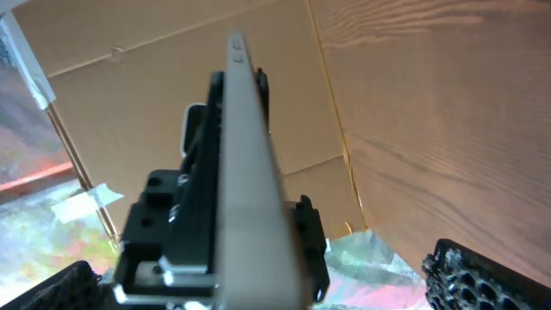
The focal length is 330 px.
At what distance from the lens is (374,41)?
511mm

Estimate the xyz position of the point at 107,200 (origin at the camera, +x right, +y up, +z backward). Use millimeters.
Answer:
(-389, -106, -742)

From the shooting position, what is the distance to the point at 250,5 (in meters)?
0.693

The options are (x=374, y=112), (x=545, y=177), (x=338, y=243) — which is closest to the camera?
(x=545, y=177)

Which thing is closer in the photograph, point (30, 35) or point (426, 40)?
point (426, 40)

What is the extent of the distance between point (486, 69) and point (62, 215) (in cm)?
83.4

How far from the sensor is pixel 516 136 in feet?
1.061

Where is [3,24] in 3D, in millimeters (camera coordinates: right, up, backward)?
(-539, 260, -615)

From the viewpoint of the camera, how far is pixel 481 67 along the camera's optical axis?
333 millimetres

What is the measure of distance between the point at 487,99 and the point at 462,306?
316mm

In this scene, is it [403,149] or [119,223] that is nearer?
[403,149]

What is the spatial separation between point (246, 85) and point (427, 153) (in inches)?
16.60

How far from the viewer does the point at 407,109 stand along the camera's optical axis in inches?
19.22

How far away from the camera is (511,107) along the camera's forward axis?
31.7 centimetres

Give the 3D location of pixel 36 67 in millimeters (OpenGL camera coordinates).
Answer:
(-492, 181, -645)

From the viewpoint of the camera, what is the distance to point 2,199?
0.700m

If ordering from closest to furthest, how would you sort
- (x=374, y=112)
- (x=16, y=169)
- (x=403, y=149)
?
(x=403, y=149) < (x=374, y=112) < (x=16, y=169)

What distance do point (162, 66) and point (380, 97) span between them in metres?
0.442

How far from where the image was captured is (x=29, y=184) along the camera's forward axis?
2.306 feet

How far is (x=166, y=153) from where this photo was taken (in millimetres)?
739

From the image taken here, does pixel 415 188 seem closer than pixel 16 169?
Yes

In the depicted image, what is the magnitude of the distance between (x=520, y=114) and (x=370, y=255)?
669 mm

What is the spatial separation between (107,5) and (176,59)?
6.65 inches
